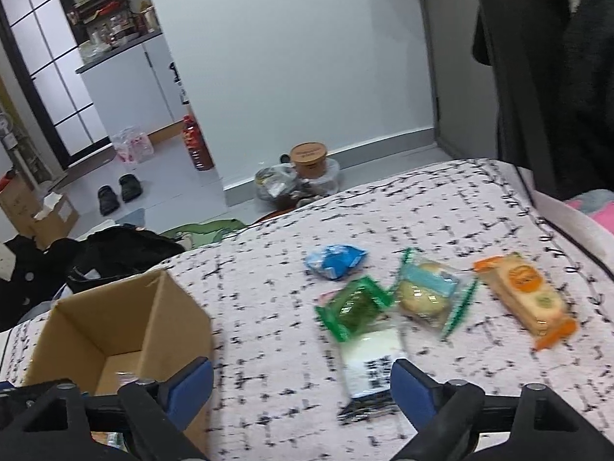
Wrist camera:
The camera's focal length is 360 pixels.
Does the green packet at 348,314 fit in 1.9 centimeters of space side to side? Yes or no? No.
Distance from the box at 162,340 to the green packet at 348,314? Looks like 14.7 centimeters.
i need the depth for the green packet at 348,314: About 28.5 centimeters from the camera.
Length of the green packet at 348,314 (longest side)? Looks like 5.5 centimeters.
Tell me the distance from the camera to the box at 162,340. The camera is 26.2 centimeters from the box at 162,340.
